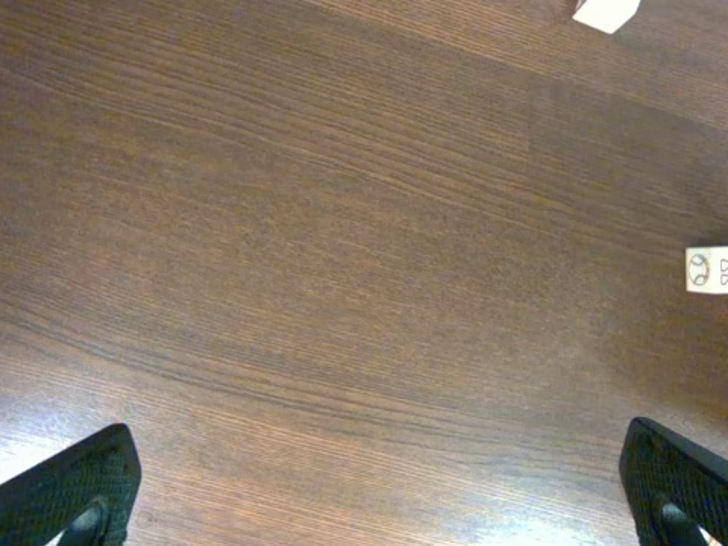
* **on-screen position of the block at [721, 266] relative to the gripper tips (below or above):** Above.
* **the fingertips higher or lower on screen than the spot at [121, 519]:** Higher.
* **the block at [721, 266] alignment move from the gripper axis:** 219 mm right, then 62 mm down.
